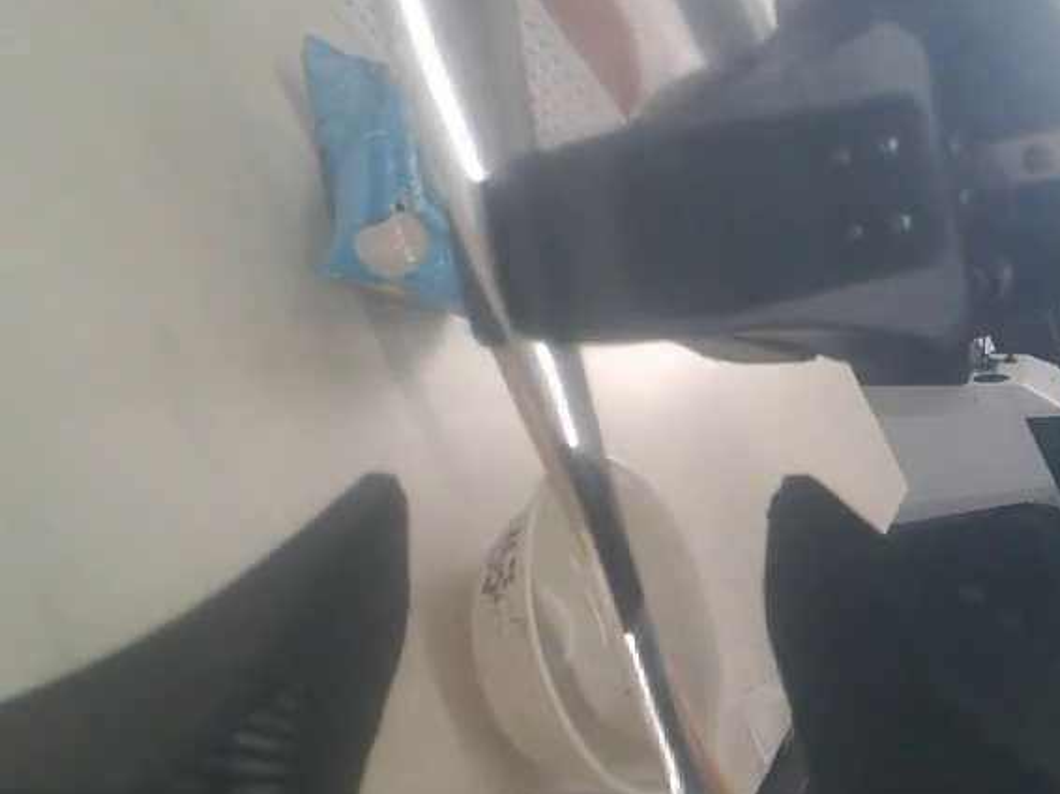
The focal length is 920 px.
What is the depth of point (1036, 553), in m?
2.262
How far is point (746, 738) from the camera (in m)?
0.496
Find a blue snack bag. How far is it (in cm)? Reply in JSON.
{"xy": [388, 246], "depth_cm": 35.6}
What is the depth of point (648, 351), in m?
0.602
